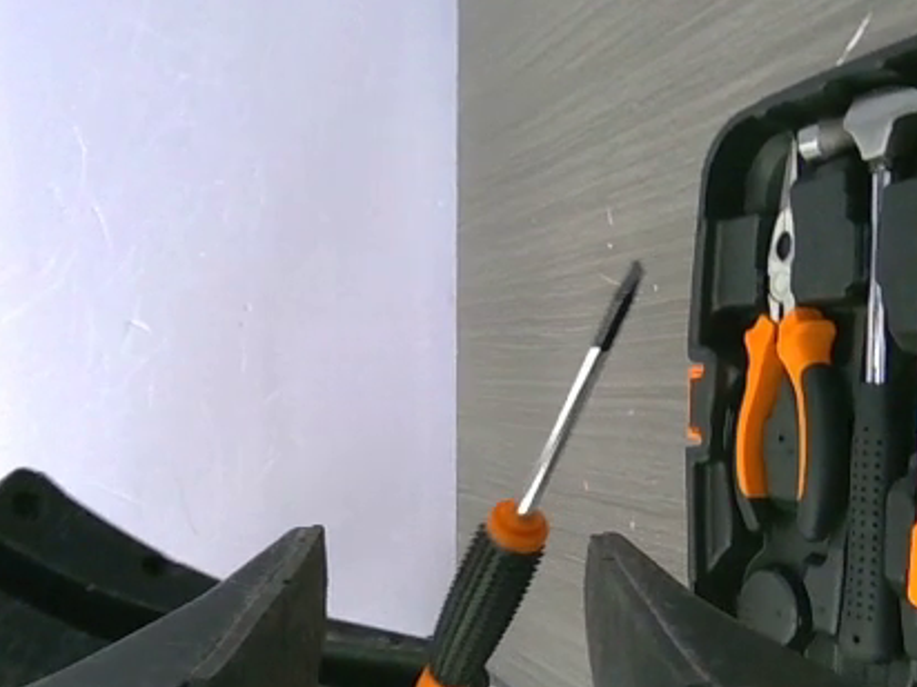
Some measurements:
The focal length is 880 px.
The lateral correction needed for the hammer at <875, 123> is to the right.
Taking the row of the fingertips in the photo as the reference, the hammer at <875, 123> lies above it.
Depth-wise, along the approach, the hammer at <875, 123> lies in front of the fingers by 20.9 centimeters.
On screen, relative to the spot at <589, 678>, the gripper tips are higher.
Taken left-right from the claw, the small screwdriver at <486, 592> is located 0.6 centimeters to the right.
